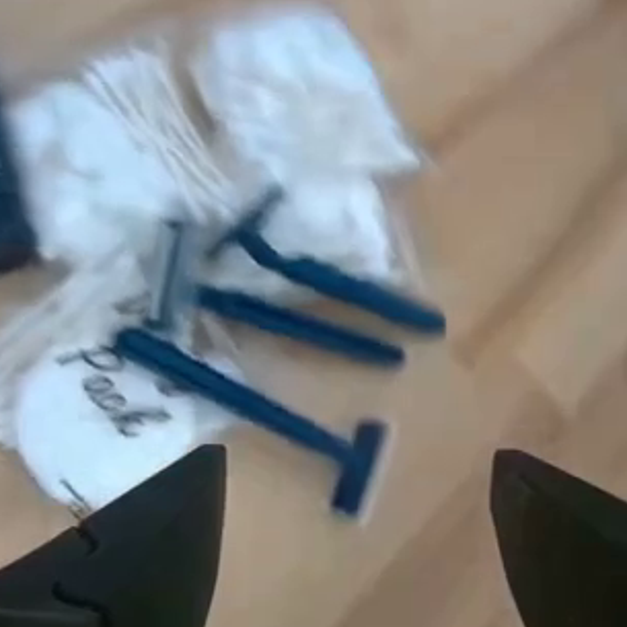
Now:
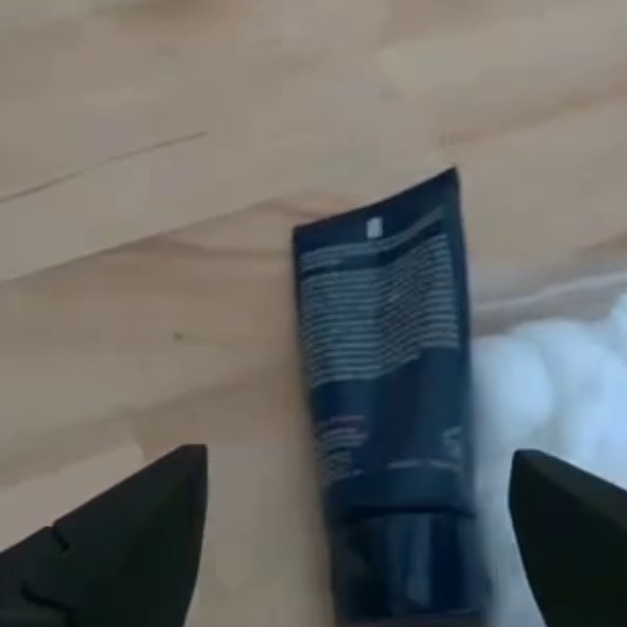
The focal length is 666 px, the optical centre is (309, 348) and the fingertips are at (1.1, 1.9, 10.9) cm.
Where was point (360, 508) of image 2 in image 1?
out of view
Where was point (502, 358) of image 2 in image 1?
[23, 110]
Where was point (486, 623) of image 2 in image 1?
[35, 246]
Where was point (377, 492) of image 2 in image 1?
out of view
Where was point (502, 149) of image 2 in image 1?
out of view
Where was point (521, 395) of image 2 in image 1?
[37, 129]
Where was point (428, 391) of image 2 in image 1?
out of view
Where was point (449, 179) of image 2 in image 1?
out of view
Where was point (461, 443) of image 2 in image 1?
[0, 160]
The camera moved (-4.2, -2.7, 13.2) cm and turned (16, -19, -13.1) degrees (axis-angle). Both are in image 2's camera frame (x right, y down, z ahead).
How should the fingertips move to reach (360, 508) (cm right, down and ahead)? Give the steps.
Match in image 1: out of view, so can't triangulate
Estimated depth ≈ 11.8 cm
Right of the camera = (x − centre x) × depth ÷ focal length = (360 − 309) × 11.8 ÷ 666 = 0.9 cm
Down from the camera = (y − centre y) × depth ÷ focal length = (508 − 348) × 11.8 ÷ 666 = 2.8 cm
From the fingertips = (right, down, depth) − fingertips = (0.9, 2.8, 11.8) − (1.1, 1.9, 10.9) = (-0.2, 0.9, 0.9) cm
Between the fingers? maybe
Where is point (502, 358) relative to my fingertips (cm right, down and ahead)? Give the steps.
Match in image 1: (23, 110)
Lens distortion: small
Corrected for the turn = (23, 110) rotated by (-16, 19, 13.1) degrees = (301, 287)
Shift in x = 301 − 502 = -201 px
Pixels from centre = 301 − 309 = -8 px
Depth = (focal length × move right − pixels from centre × move ahead) ÷ shift = (666 × (-4.2) − (-8) × 13.2) ÷ (-201) = (-2797.2 − (-105.6)) ÷ (-201) = -2691.6 ÷ (-201) = 13.4 cm
Right of the camera = (x − centre x) × depth ÷ focal length = (502 − 309) × 13.4 ÷ 666 = 3.9 cm
Down from the camera = (y − centre y) × depth ÷ focal length = (358 − 348) × 13.4 ÷ 666 = 0.2 cm
From the fingertips = (right, down, depth) − fingertips = (3.9, 0.2, 13.4) − (1.1, 1.9, 10.9) = (2.8, -1.7, 2.5) cm
Between the fingers? no
